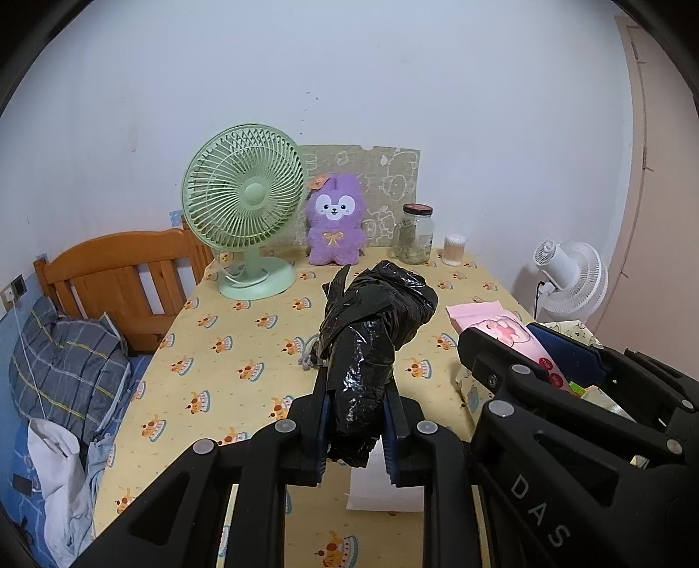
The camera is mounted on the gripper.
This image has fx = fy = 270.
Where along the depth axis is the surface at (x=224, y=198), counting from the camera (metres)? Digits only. 0.348
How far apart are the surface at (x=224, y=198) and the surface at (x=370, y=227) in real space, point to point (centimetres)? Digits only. 43.3
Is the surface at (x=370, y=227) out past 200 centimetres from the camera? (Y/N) N.
